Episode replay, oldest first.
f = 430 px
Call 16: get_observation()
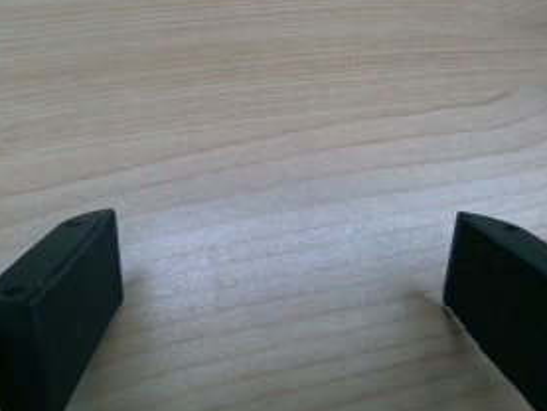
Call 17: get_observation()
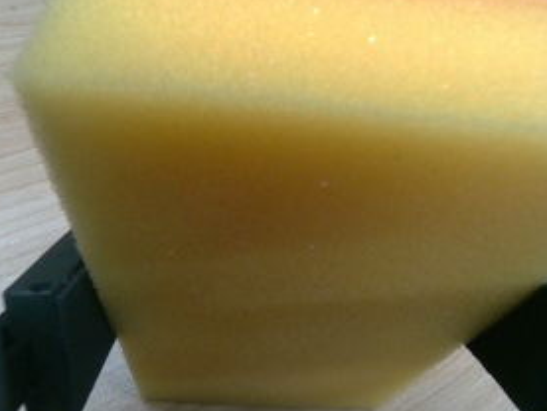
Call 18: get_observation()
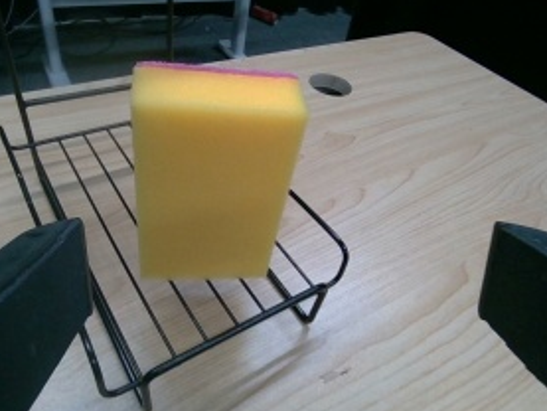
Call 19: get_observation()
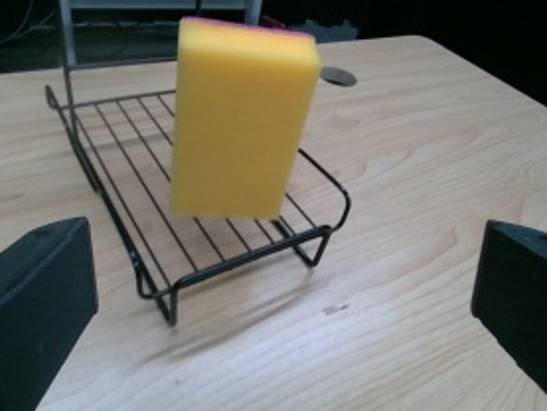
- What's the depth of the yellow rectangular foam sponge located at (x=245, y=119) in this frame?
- 0.222 metres.
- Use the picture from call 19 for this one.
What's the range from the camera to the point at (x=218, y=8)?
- 1.653 metres.
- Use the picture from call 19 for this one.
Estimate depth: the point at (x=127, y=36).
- 1.902 metres.
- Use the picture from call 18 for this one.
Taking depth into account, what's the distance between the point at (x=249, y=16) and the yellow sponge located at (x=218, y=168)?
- 2.242 metres.
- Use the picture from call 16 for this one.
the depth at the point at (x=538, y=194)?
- 0.125 metres.
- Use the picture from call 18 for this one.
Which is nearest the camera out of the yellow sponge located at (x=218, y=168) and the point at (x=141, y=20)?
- The yellow sponge located at (x=218, y=168).
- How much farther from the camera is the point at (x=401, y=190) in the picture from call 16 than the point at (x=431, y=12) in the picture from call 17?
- 0.076 metres.
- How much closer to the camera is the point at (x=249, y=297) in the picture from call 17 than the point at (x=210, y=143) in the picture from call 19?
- 0.165 metres.
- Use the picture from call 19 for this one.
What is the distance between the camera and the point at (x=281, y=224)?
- 0.322 metres.
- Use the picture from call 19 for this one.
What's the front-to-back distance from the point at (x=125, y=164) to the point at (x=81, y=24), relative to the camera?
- 1.496 metres.
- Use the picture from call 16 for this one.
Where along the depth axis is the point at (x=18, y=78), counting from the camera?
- 0.130 metres.
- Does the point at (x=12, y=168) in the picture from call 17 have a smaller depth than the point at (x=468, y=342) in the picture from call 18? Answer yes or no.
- Yes.
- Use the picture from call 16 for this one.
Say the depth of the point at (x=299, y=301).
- 0.103 metres.
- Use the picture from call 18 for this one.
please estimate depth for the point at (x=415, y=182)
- 0.390 metres.
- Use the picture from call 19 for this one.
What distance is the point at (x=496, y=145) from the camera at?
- 0.485 metres.
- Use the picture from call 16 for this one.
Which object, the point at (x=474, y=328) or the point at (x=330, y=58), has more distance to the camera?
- The point at (x=330, y=58).
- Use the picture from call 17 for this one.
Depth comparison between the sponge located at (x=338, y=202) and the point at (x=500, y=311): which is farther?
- The point at (x=500, y=311).
